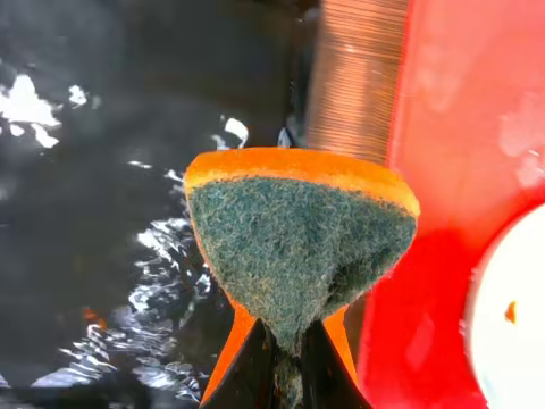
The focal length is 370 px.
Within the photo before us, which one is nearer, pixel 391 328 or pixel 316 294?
pixel 316 294

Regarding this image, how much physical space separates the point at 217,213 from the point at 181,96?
6.16 inches

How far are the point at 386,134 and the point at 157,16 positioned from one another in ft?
0.515

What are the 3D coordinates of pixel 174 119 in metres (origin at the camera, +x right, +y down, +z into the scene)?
(-0.058, -0.050, 0.223)

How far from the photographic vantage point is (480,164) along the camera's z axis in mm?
248

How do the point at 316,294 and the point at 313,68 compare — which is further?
the point at 313,68

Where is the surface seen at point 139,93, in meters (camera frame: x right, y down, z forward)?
(-0.078, -0.065, 0.220)

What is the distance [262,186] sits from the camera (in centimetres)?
8.5

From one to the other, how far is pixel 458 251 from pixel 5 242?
28.5cm

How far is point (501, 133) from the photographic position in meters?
0.247

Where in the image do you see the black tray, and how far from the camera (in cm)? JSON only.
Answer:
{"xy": [75, 227], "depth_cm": 22.1}

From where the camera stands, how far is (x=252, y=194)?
85 mm

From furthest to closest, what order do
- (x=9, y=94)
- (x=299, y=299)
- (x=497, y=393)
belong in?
(x=497, y=393)
(x=9, y=94)
(x=299, y=299)

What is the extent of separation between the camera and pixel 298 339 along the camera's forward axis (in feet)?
0.257

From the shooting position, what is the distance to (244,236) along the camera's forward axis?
0.280 ft

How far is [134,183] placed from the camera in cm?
22.3

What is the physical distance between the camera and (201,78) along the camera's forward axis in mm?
223

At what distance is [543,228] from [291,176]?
0.257m
